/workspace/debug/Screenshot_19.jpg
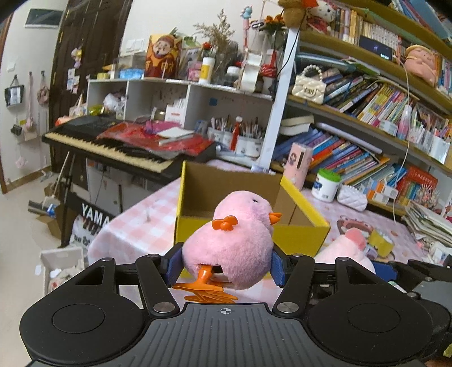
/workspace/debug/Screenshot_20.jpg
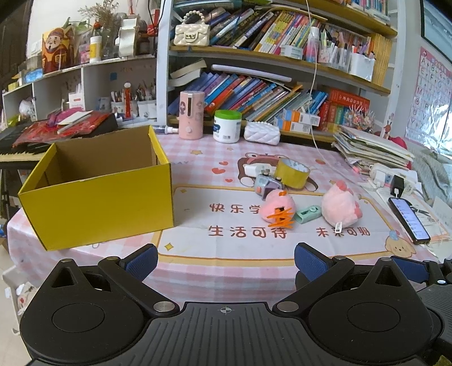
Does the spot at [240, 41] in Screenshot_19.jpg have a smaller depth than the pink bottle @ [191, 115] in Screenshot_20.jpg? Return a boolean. False
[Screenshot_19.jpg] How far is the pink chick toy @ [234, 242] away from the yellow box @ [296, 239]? 223 millimetres
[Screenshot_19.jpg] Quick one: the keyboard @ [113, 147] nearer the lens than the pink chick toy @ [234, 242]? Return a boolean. False
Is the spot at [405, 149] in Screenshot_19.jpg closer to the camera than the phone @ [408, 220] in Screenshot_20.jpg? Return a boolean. False
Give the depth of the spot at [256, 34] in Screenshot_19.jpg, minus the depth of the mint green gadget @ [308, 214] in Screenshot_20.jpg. 416 millimetres
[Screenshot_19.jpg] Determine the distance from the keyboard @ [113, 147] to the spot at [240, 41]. 773 millimetres
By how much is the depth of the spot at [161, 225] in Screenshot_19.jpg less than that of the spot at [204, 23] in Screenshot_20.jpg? 129 millimetres
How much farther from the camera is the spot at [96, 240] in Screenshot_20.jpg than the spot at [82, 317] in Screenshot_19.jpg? 240 millimetres
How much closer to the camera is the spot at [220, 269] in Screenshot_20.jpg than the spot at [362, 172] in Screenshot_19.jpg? 494 millimetres
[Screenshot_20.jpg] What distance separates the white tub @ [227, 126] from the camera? 658 millimetres
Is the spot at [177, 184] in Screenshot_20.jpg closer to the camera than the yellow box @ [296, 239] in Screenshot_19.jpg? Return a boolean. False
